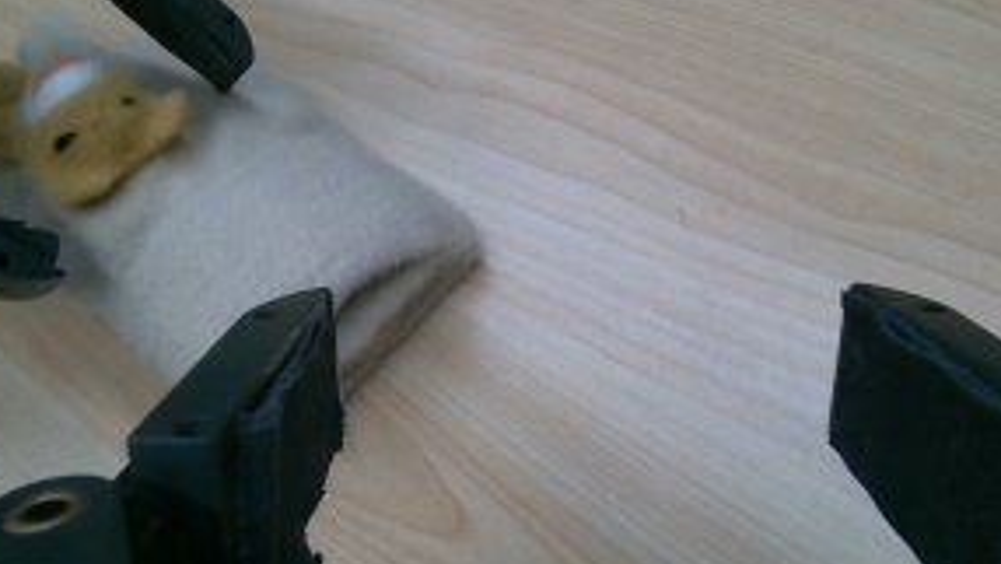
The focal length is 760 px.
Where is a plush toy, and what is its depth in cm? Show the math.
Pixel: (64, 120)
Edge pixels: (25, 170), (67, 58)
Apparent size = sqrt((67 - 25)^2 + (170 - 58)^2) = 120 px
Actual size ≈ 2.9 cm
Depth = focal length * actual size / apparent size = 760 * 2.9 / 120 = 18.4 cm
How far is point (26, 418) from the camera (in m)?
0.211
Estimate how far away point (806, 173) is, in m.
0.216
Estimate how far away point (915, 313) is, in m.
0.089
